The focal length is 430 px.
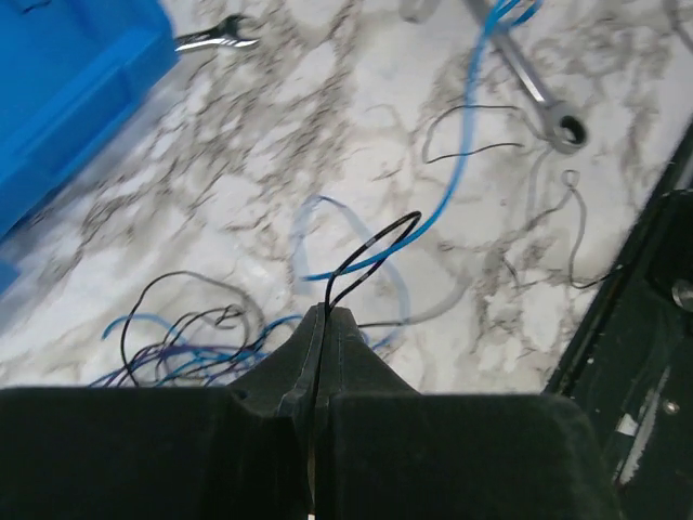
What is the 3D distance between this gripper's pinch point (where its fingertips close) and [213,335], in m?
0.139

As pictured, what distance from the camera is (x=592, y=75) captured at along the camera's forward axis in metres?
0.413

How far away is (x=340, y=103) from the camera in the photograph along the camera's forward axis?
32.8cm

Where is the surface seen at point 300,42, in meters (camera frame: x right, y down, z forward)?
(-0.039, -0.176, 0.333)

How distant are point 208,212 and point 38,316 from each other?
0.372ft

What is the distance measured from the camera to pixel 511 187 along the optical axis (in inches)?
13.81

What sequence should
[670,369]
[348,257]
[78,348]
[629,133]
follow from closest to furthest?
[78,348]
[348,257]
[670,369]
[629,133]

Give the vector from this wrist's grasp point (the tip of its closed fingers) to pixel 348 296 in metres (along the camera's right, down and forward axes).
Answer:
(0.005, 0.002, 0.141)

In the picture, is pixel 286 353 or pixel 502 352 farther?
pixel 502 352

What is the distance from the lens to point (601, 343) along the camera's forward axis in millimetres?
334

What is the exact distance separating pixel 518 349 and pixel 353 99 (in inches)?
9.02

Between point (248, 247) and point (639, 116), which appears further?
point (639, 116)

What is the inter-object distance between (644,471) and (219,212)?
0.361m

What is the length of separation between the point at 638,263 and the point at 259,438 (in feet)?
1.352

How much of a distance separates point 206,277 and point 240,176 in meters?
0.075

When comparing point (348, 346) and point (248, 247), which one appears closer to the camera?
point (348, 346)

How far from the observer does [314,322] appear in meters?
0.124

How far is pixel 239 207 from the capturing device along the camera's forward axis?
0.941ft

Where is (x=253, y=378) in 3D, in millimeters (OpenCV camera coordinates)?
(-19, 22, 83)

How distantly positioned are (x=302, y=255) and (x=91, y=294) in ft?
0.426

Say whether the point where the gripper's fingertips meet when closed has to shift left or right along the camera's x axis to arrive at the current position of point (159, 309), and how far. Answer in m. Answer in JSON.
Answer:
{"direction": "left", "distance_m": 0.109}

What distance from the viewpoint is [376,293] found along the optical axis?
296mm

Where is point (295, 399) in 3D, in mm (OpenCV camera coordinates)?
(-9, 22, 70)

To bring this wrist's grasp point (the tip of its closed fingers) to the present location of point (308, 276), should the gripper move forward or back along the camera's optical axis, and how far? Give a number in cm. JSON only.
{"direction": "forward", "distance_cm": 13.8}

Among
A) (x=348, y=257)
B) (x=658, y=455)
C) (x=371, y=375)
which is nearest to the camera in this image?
(x=371, y=375)

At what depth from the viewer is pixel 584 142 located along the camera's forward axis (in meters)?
0.372

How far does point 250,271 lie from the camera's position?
278 mm
